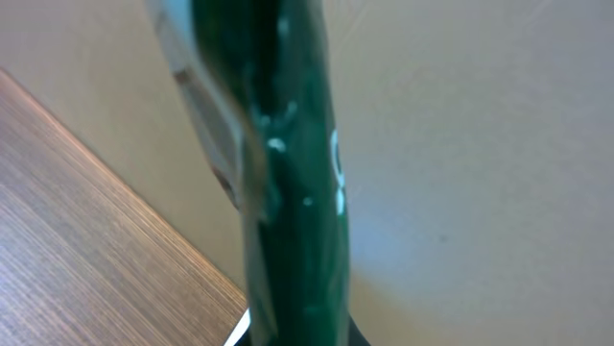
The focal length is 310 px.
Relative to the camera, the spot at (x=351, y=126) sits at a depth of 27 centimetres.
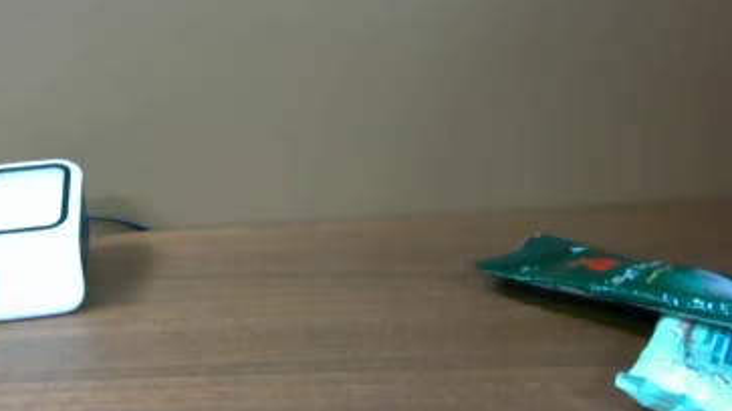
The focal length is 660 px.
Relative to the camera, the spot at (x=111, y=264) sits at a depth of 55 centimetres.
